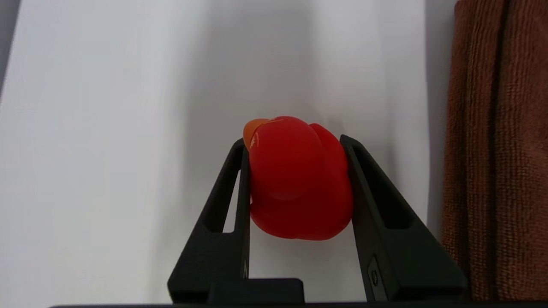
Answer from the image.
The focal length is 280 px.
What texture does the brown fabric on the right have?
Ribbed, with a raised seam or fold

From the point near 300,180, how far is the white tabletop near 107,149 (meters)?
0.121 metres

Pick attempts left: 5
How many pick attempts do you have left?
5 pick attempts

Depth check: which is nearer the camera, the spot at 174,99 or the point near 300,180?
That's the point near 300,180.

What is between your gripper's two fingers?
A glossy red object with an orange part

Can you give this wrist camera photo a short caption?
Gripper holding a shiny red object

